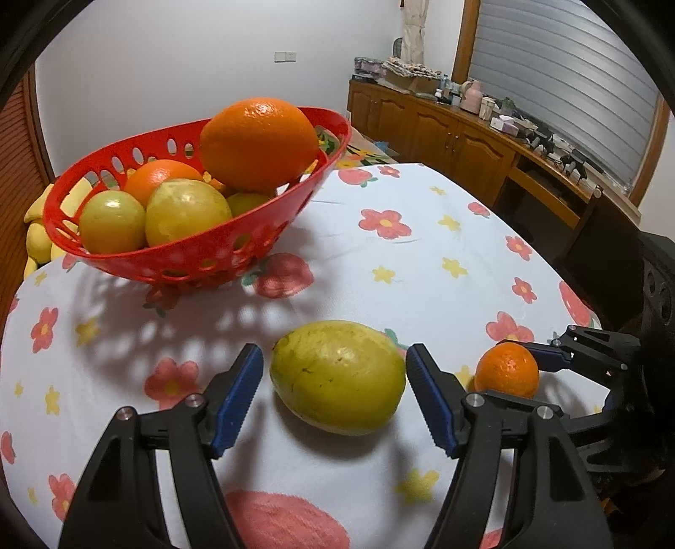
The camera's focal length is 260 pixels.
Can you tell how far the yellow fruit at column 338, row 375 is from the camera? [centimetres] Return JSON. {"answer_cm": 10.0}
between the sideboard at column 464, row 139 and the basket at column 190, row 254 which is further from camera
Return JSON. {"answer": "sideboard"}
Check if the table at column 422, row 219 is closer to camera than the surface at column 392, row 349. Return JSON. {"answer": false}
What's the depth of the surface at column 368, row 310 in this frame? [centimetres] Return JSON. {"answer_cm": 18.7}
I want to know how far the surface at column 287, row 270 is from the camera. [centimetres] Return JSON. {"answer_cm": 20.4}
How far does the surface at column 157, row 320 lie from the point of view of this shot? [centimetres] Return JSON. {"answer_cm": 15.8}
